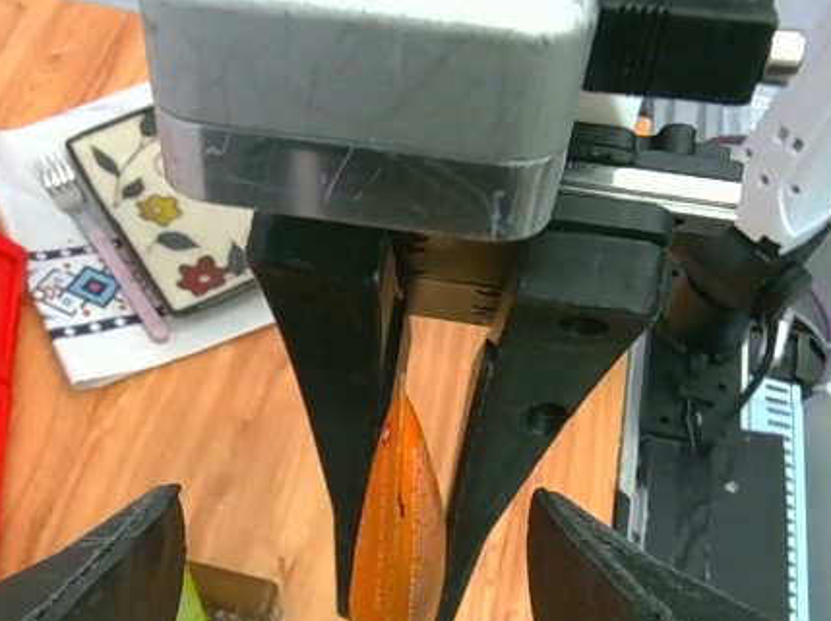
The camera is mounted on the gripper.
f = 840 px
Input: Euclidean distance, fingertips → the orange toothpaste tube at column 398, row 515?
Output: 0.3 inches
